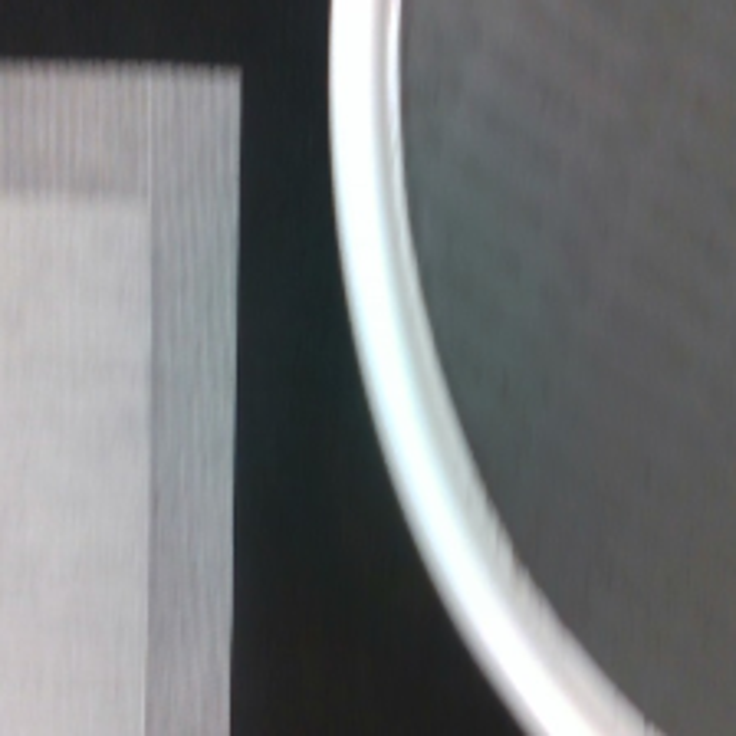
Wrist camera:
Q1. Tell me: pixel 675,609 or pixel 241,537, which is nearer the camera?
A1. Pixel 675,609

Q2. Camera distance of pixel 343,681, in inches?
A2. 15.2 inches

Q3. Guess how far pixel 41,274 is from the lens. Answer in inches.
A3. 15.5 inches

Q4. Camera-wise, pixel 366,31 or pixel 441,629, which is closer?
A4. Pixel 366,31

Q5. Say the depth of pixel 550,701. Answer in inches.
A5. 8.1 inches

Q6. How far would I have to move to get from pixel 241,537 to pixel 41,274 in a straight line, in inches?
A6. 5.1 inches

